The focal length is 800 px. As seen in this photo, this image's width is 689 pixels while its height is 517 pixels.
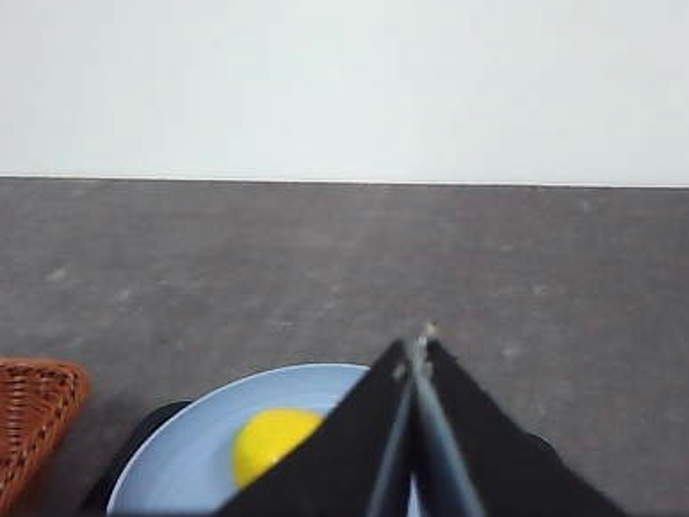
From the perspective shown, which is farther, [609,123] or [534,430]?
[609,123]

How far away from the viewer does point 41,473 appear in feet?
1.53

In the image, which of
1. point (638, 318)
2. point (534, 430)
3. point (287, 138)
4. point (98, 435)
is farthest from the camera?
point (287, 138)

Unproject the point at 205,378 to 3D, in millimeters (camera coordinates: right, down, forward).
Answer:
(-97, 84, 586)

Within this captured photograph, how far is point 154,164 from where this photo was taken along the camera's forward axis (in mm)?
898

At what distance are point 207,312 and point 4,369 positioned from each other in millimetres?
175

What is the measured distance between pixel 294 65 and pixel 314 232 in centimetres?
17.6

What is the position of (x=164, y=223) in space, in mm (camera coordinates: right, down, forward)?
(-175, -35, 804)

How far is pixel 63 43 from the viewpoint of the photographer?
85.0cm

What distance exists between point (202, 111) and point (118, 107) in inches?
3.67

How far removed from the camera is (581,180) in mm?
787

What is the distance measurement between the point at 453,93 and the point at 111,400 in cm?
42.0

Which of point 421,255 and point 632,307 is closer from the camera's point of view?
point 632,307

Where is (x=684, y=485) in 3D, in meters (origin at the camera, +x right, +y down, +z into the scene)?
(0.192, 0.129, 0.451)

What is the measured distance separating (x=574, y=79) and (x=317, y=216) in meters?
0.28

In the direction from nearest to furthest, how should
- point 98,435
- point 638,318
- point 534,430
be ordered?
point 534,430 < point 98,435 < point 638,318

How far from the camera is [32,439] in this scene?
0.46 meters

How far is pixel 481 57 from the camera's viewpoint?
2.463 feet

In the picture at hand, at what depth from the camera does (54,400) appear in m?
0.51

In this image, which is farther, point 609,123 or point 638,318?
point 609,123

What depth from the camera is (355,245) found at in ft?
2.40

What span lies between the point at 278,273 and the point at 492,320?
0.20m

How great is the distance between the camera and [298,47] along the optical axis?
79.0 cm
